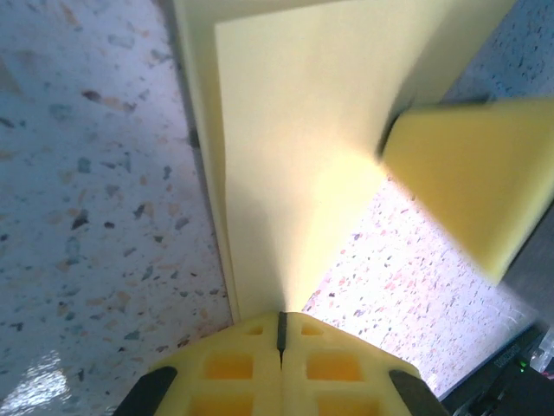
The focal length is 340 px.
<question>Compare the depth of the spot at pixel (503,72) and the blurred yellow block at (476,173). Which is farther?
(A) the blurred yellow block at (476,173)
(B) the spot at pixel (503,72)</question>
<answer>(B) the spot at pixel (503,72)</answer>
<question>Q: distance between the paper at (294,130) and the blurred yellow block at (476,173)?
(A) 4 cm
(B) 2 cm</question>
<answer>(A) 4 cm</answer>
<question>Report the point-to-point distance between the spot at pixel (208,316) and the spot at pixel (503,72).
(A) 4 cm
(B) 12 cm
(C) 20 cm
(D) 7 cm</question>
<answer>(B) 12 cm</answer>
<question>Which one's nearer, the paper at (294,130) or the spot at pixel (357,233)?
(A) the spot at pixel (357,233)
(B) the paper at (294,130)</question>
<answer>(B) the paper at (294,130)</answer>
